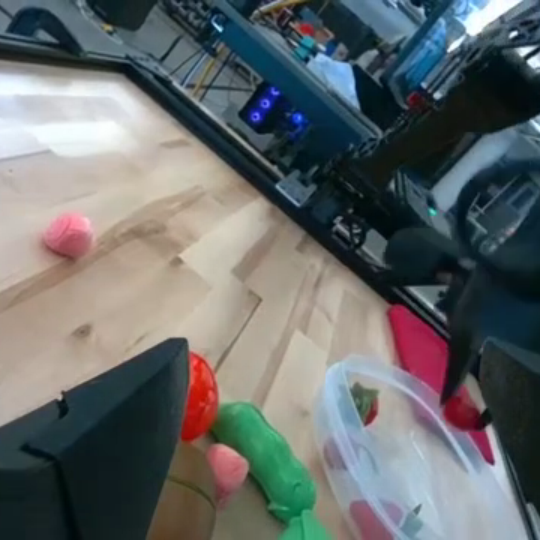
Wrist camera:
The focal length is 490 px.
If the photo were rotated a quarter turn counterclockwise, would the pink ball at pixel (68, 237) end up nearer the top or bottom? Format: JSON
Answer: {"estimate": "bottom"}
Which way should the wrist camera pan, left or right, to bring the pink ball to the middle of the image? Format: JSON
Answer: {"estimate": "left"}
